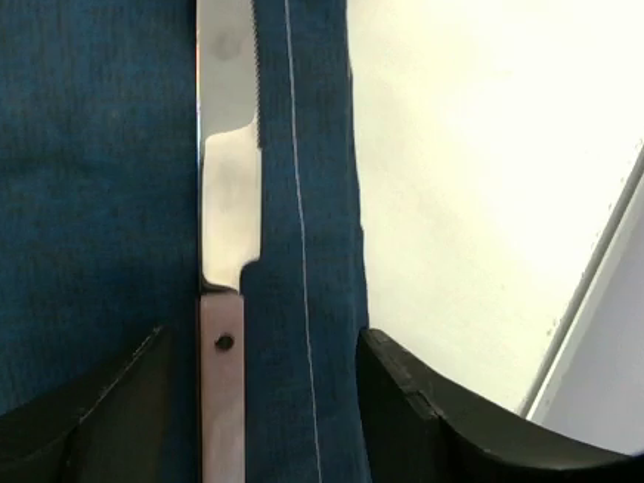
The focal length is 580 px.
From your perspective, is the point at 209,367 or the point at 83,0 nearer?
the point at 83,0

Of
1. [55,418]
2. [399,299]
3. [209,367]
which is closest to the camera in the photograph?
[55,418]

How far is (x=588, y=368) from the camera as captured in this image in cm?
26.9

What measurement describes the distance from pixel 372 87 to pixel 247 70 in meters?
0.043

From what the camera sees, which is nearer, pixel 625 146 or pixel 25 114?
pixel 25 114

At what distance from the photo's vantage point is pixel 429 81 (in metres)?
0.186

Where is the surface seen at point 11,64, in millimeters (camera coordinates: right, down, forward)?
(-67, -39, 120)

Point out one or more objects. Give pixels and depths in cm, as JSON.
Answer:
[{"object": "knife", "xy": [223, 201], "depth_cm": 14.9}]

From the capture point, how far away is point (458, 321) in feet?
0.669

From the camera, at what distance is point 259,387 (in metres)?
0.162

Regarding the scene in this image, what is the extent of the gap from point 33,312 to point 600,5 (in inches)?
8.68

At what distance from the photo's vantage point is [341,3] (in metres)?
0.163

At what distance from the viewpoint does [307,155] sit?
0.530 ft

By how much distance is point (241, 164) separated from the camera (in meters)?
0.151

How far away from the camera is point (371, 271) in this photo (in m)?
0.181

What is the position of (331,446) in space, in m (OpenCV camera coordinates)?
(0.003, 0.063, 0.178)

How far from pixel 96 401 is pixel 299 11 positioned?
0.113m

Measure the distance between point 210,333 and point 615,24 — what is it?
0.192m
